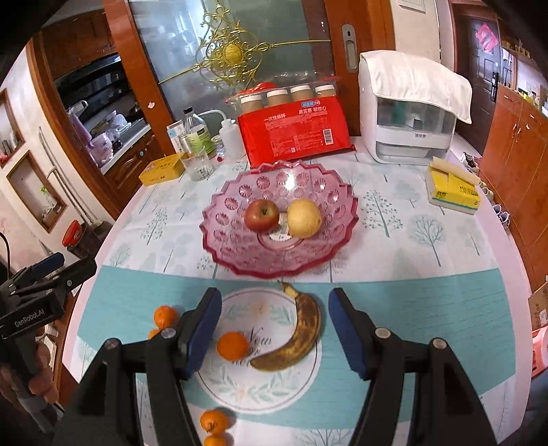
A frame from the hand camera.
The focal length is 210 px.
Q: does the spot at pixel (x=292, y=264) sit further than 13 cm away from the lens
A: yep
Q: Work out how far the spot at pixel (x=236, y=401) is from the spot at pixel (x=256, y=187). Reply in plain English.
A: The distance from the spot at pixel (x=236, y=401) to the spot at pixel (x=256, y=187) is 40.6 cm.
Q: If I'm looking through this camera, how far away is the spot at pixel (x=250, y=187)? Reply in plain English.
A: The z-distance from the camera to the spot at pixel (x=250, y=187) is 44.2 cm.
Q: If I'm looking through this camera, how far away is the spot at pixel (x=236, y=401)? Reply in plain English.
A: Looking through the camera, the spot at pixel (x=236, y=401) is about 22.9 cm away.
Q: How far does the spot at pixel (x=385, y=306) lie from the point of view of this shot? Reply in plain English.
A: Seen from the camera, the spot at pixel (x=385, y=306) lies at a depth of 27.7 cm.
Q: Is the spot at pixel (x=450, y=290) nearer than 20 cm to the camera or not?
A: nope
